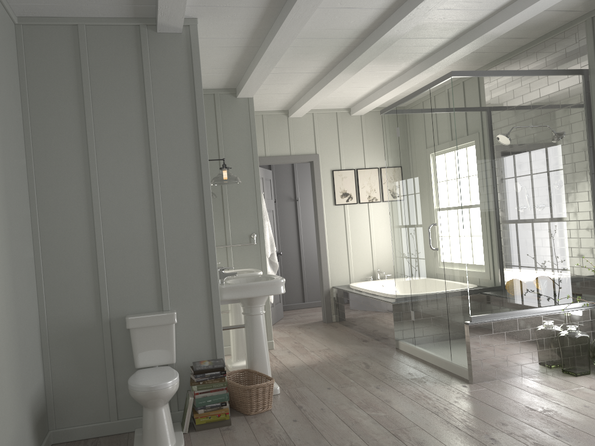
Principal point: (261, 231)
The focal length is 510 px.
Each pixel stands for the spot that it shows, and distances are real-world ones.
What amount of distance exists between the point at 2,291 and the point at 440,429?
102 inches

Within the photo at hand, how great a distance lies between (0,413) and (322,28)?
332 cm

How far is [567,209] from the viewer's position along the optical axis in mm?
4092

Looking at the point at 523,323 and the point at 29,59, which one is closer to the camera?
the point at 29,59

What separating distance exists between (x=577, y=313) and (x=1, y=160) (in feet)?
13.8

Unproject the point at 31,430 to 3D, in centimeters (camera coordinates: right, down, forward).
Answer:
(-131, 113, 291)

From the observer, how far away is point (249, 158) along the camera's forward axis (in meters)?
5.44

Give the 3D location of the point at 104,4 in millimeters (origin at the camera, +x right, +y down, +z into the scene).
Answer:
(-987, -1431, 3241)

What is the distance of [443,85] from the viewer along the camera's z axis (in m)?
4.00

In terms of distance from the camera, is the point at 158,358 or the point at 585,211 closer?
the point at 158,358

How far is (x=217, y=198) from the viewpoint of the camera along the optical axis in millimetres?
5365

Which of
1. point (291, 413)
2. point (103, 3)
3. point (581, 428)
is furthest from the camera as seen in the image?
point (291, 413)

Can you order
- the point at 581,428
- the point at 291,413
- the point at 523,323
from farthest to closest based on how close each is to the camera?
the point at 523,323, the point at 291,413, the point at 581,428

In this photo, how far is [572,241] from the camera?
4098 millimetres

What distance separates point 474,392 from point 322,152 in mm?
3796

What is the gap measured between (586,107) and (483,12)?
1172 millimetres

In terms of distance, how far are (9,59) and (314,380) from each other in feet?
10.6

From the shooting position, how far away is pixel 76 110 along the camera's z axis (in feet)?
11.1

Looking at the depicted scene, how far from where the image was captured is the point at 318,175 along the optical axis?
21.8 feet

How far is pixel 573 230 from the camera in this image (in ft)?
13.5

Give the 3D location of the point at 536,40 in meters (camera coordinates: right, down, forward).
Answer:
(2.46, -1.70, 4.59)

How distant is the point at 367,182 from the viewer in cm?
680

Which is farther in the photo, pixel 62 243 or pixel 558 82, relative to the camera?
pixel 558 82
